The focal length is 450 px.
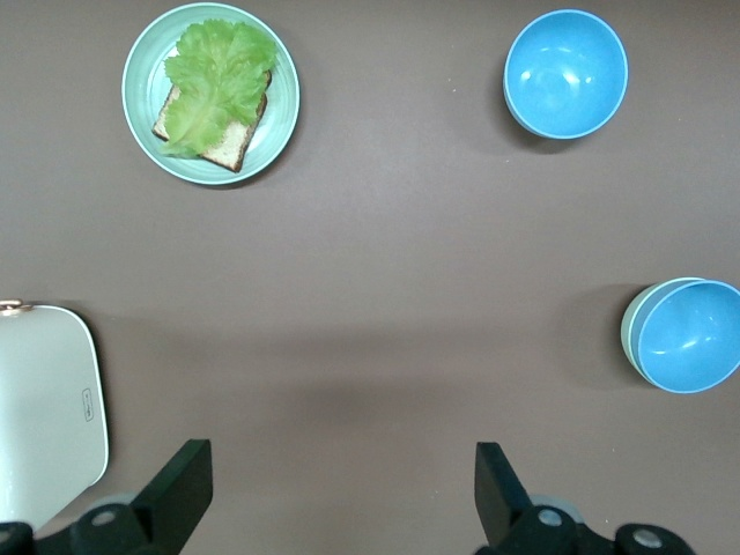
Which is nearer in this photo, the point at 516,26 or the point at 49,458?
the point at 49,458

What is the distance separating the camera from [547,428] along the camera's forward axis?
56.8 centimetres

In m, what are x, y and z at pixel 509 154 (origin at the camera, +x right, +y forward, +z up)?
(0.161, 0.531, 0.152)

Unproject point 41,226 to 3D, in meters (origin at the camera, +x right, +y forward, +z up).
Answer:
(-0.398, 0.532, 0.068)

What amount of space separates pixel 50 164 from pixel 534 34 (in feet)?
1.893

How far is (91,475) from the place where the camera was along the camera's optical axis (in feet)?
1.716

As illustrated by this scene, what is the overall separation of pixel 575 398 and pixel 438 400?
6.85 inches

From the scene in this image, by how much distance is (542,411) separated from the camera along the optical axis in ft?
1.855

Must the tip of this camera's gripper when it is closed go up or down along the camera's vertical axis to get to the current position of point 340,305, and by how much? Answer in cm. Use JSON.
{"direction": "up", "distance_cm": 3.4}

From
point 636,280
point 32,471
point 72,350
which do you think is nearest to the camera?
point 32,471

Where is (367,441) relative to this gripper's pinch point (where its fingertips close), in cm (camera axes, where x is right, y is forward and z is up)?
(0.2, 40.1, -13.8)

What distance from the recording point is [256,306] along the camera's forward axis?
0.545 metres

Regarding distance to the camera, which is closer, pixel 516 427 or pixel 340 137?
pixel 340 137

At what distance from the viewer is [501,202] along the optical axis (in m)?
0.536

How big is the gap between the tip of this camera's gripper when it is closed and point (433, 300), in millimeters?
392

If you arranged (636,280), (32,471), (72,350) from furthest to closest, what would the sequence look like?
(636,280), (72,350), (32,471)

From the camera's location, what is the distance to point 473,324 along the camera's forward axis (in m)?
0.550

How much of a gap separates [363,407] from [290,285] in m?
0.177

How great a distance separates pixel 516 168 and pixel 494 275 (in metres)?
0.131

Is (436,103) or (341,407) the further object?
(341,407)

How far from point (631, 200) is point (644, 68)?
153mm

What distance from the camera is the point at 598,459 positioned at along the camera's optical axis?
1.883 feet

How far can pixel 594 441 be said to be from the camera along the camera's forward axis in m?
0.571

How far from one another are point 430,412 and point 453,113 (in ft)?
1.193

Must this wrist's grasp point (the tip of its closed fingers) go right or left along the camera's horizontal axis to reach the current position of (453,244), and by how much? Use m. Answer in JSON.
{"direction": "right", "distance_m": 0.107}

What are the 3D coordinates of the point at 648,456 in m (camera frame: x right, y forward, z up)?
(0.355, 0.575, -0.225)

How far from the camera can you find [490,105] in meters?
0.525
